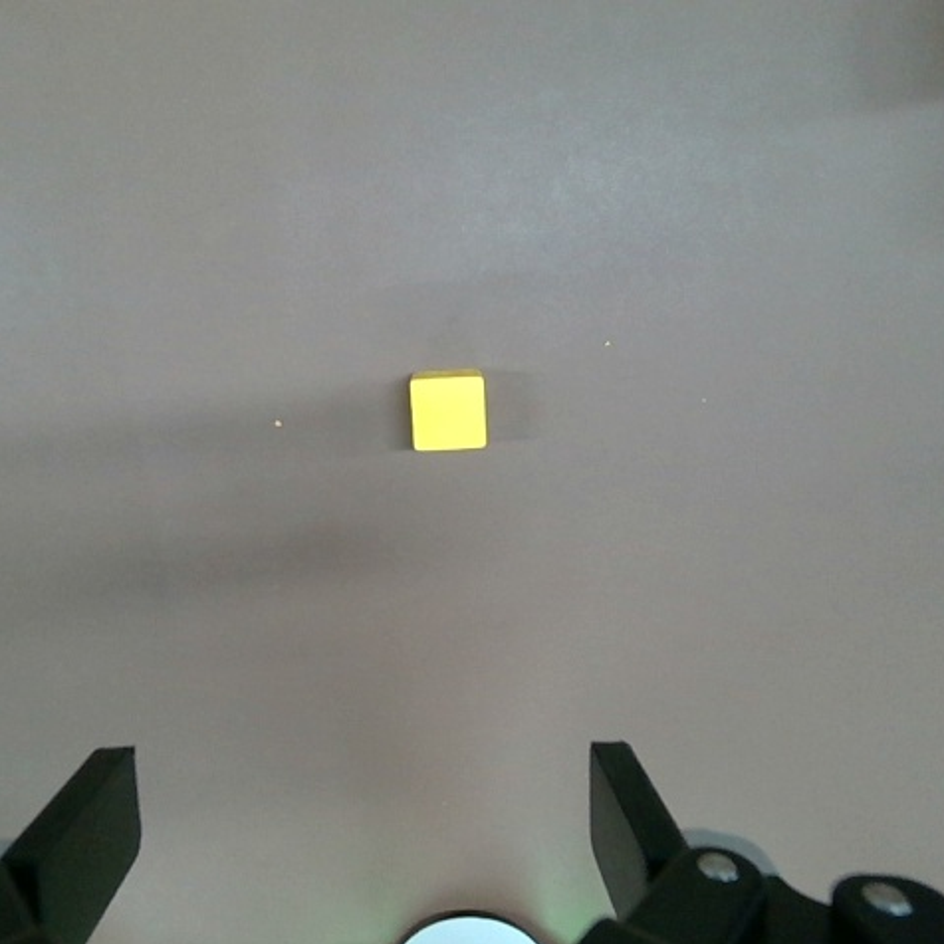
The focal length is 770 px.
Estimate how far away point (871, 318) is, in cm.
53.6
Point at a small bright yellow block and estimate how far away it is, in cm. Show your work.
Pixel: (447, 397)
Edges: (446, 372), (450, 449)
Size in the image = sqrt((450 - 446)^2 + (449 - 372)^2) = 77 px
Actual size: about 5.2 cm
Distance from the camera = focal length * actual size / size in the image = 770 * 5.2 / 77 = 52.0 cm
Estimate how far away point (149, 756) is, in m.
0.652
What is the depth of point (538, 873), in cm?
66.5
